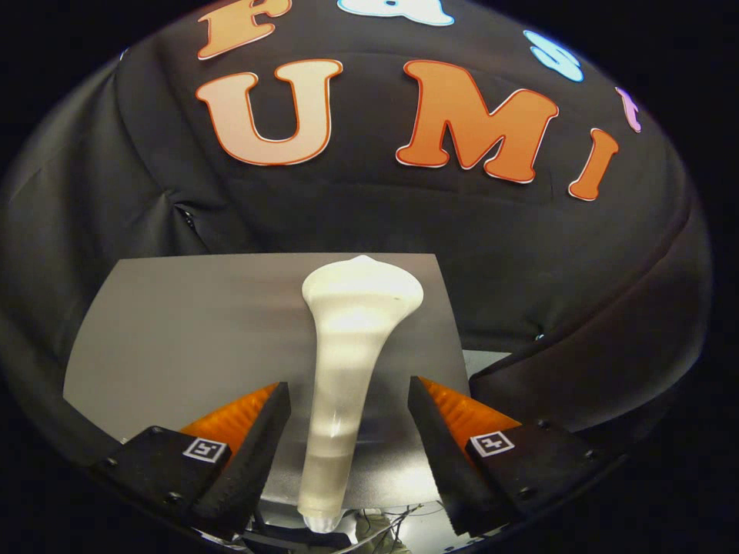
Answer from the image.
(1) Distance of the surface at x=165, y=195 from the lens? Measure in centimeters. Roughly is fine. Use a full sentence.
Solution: Measured from the camera, the surface at x=165, y=195 is 58 cm away.
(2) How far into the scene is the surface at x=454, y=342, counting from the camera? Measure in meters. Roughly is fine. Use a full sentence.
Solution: The distance from the camera to the surface at x=454, y=342 is 0.22 m.
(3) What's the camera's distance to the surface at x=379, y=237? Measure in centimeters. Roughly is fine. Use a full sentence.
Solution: In this image, the depth of the surface at x=379, y=237 is roughly 69 cm.
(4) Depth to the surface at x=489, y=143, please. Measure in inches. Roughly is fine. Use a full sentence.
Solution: From the lens, the surface at x=489, y=143 is about 16 in away.
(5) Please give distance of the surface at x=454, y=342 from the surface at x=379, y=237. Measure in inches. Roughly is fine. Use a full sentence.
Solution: The vector from the surface at x=454, y=342 to the surface at x=379, y=237 has a length of 20 in.
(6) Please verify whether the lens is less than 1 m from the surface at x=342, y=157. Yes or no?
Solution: yes
